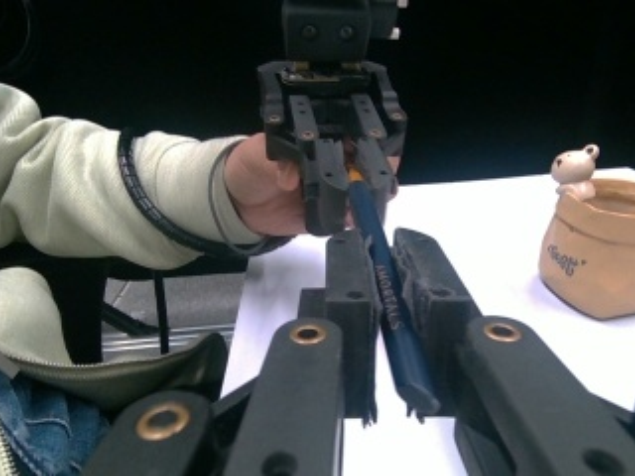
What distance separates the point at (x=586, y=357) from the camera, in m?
0.249 m
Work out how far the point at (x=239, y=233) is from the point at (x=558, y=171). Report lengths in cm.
22.9 cm
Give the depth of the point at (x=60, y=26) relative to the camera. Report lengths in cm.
93.9 cm
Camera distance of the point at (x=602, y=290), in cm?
27.0 cm
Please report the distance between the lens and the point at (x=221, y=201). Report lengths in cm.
30.8 cm
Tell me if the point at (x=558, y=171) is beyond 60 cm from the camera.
no
